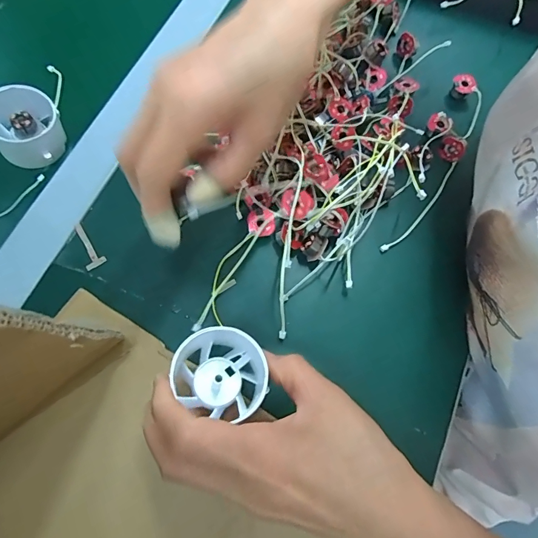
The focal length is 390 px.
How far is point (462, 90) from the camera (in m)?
0.326
